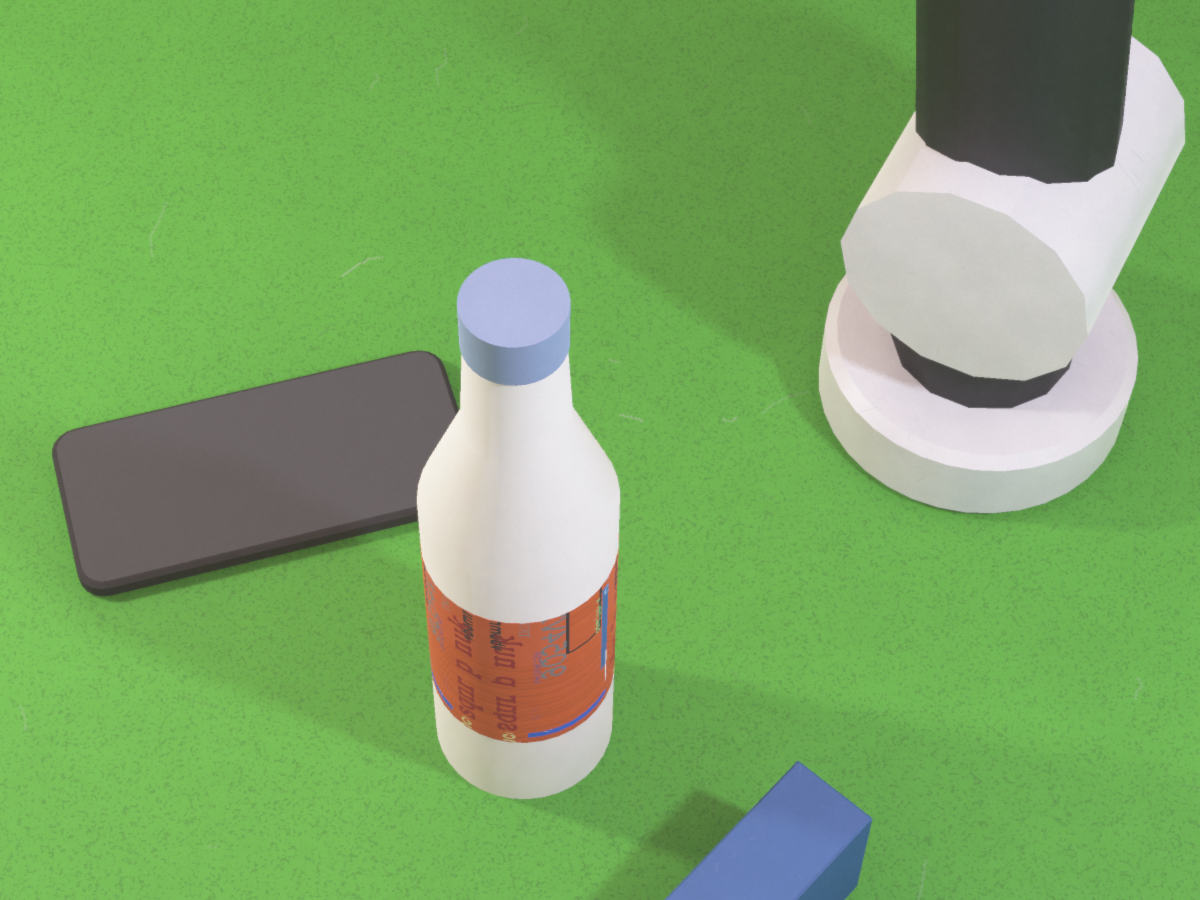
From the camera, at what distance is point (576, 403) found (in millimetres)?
930

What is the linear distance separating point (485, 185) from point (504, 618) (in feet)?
0.960

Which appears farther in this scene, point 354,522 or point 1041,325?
point 354,522

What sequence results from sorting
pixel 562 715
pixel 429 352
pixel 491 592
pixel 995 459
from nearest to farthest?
pixel 491 592, pixel 562 715, pixel 995 459, pixel 429 352

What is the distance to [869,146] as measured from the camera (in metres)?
1.004

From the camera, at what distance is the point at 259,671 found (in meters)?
0.864

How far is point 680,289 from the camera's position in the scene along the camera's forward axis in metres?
0.961

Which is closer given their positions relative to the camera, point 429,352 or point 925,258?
point 925,258

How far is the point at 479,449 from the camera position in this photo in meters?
0.700

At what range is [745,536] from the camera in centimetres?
89.8

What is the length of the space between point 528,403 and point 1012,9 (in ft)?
0.624

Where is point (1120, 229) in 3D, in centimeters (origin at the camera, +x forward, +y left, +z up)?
(81.0, -16.8, 7.1)

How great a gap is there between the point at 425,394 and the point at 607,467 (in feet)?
0.654

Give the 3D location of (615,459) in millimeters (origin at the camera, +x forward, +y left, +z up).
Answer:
(916, -6, -3)

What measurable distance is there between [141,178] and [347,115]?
0.283 ft

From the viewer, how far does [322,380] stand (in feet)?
3.033

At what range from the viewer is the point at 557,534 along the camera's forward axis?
717 millimetres

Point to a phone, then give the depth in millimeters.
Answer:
(251, 472), 901 millimeters
